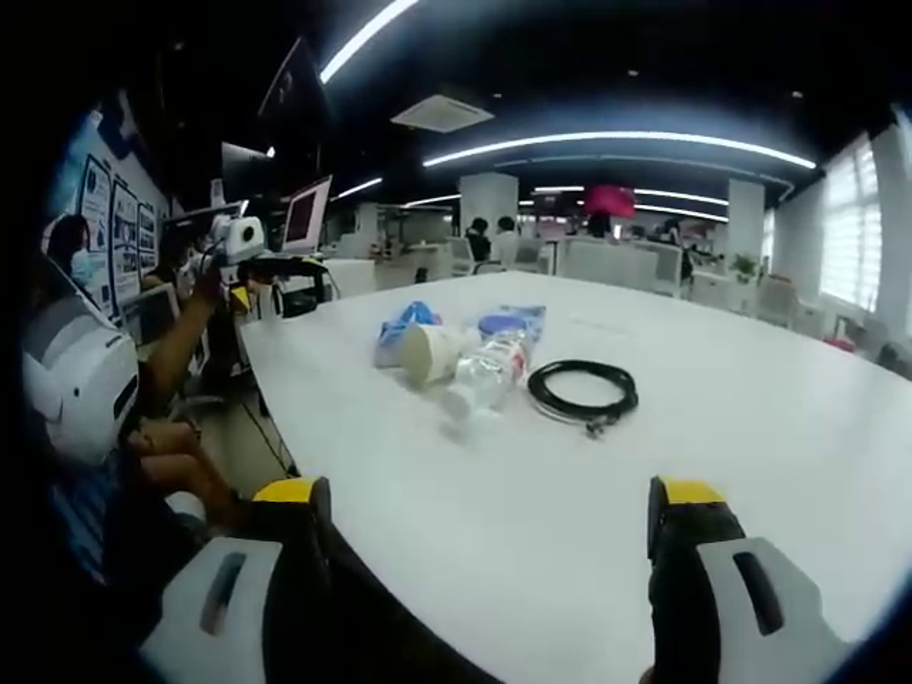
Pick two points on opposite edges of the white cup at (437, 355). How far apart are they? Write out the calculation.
True size ≈ 6.0 cm
Edges: (436, 379), (440, 327)
Apparent size = sqrt((440 - 436)^2 + (379 - 327)^2) = 52 px
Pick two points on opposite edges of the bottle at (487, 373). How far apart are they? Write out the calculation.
True size ≈ 6.0 cm
Edges: (463, 355), (510, 390)
Apparent size = sqrt((510 - 463)^2 + (390 - 355)^2) = 59 px
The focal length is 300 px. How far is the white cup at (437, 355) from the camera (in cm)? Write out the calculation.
Distance = focal length * true size / apparent size = 300 * 6.0 / 52 = 34.6 cm
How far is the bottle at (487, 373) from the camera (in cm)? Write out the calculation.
Distance = focal length * true size / apparent size = 300 * 6.0 / 59 = 30.5 cm
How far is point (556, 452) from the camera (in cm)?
24.6
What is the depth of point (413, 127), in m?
3.387
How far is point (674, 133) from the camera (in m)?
2.583
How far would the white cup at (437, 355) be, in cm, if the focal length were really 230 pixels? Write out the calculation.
Distance = focal length * true size / apparent size = 230 * 6.0 / 52 = 26.5 cm
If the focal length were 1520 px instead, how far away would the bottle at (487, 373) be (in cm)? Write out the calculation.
Distance = focal length * true size / apparent size = 1520 * 6.0 / 59 = 154.6 cm
